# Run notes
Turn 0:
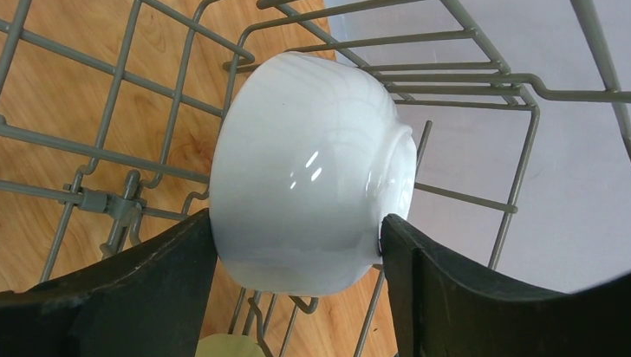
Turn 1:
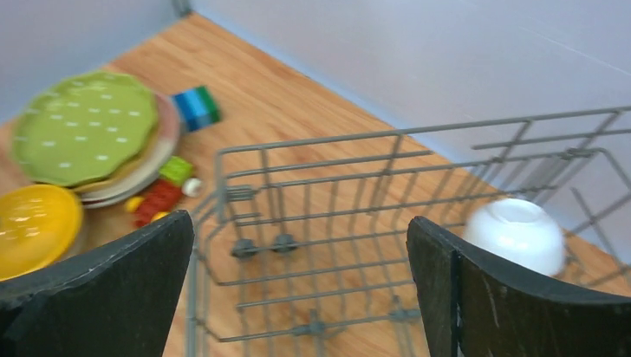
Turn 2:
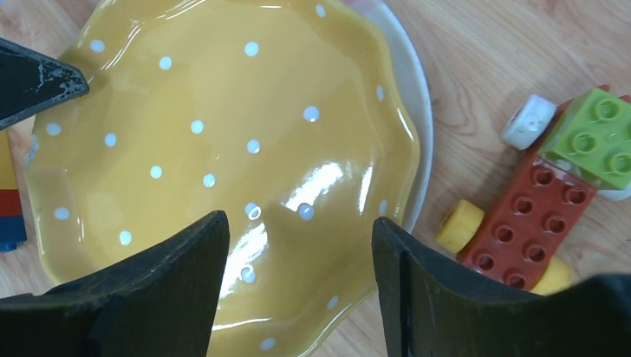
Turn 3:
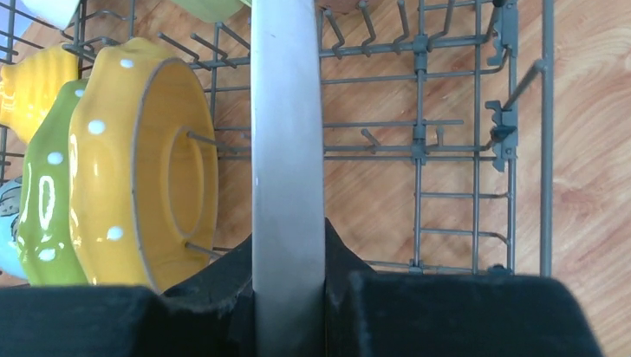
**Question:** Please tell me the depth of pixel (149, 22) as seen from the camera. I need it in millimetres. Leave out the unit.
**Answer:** 434

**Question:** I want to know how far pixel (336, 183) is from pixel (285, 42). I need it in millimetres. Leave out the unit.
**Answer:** 274

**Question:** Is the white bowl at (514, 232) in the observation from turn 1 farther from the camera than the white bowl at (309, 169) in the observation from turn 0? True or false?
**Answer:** True

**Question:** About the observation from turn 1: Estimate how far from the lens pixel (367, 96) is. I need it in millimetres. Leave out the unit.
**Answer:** 642

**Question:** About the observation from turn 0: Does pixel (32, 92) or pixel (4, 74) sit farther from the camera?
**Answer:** pixel (32, 92)

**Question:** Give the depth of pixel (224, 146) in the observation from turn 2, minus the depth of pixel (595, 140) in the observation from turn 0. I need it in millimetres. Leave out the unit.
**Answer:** -43

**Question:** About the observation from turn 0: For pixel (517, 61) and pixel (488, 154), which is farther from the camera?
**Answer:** pixel (488, 154)

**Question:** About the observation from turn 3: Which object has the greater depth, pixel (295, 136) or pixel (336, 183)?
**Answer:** pixel (336, 183)

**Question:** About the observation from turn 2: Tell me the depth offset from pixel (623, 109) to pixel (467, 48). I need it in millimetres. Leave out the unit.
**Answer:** 57

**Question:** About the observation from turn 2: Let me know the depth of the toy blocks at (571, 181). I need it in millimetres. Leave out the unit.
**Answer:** 171

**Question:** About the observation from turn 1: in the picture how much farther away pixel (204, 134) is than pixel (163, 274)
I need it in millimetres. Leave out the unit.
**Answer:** 489

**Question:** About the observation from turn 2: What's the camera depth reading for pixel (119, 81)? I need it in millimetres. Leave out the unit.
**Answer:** 196

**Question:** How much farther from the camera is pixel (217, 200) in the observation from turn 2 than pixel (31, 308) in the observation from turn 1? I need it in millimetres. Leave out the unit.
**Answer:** 121

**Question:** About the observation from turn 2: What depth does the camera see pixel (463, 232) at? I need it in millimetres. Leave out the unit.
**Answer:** 183

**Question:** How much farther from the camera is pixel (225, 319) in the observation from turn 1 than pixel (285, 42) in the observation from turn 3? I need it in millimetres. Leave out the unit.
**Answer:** 368

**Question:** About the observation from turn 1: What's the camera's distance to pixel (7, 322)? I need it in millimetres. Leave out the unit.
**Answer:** 61

